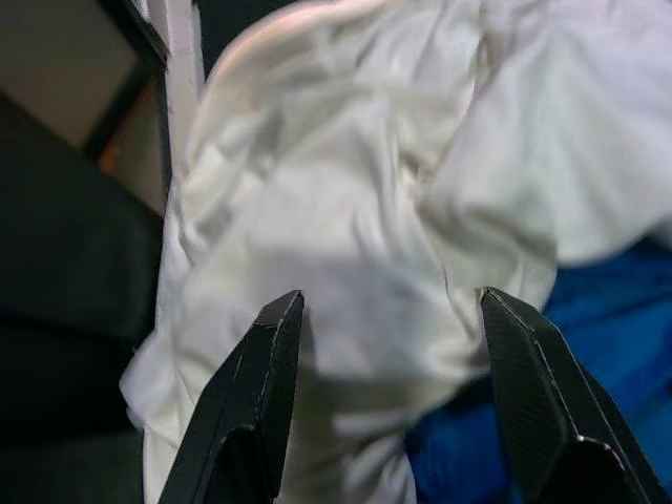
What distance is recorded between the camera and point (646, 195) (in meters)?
0.112

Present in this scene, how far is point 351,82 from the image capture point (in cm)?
16.3

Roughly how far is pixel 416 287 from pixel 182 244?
0.367 ft

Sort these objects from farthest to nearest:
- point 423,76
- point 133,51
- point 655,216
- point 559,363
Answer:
point 133,51, point 423,76, point 655,216, point 559,363

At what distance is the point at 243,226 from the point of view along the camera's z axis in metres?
0.149

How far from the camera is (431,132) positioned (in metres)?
0.135

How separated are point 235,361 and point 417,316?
52 millimetres

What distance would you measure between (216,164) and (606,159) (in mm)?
145

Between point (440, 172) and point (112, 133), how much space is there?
0.932 metres

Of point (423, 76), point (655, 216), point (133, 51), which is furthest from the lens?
point (133, 51)

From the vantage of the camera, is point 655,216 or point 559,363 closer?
point 559,363

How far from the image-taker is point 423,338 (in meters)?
0.115

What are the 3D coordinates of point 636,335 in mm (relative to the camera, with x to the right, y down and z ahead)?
(84, 24, 122)

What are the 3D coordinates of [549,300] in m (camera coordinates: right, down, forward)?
(0.061, 0.014, 0.126)

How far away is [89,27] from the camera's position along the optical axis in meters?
0.800

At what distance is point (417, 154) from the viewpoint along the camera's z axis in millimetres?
133

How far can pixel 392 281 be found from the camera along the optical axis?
0.118 metres

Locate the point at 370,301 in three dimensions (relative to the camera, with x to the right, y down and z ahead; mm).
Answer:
(8, 14, 118)

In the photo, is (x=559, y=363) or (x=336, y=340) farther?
(x=336, y=340)

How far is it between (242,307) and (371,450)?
0.056m

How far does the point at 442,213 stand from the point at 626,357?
0.067m

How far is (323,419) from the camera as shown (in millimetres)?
116
